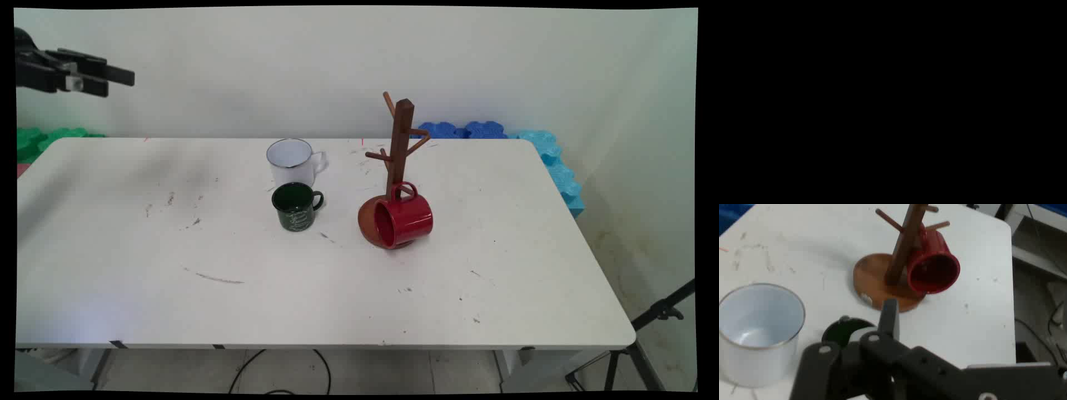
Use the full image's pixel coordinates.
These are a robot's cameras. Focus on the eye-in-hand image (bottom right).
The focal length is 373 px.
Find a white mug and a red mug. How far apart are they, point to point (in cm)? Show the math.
White mug: at (757, 331), depth ≈ 54.7 cm
Red mug: at (932, 268), depth ≈ 70.7 cm
Offset across the image ≈ 27.4 cm
Depth offset = 70.7 - 54.7 = 16.0 cm
Total distance = sqrt(offset across the image^2 + depth offset^2) = sqrt(27.4^2 + 16.0^2) = 31.7 cm
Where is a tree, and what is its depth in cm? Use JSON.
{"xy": [919, 212], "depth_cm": 59.6}
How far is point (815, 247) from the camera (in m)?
0.757
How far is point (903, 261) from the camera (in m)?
0.667
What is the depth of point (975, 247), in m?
0.980
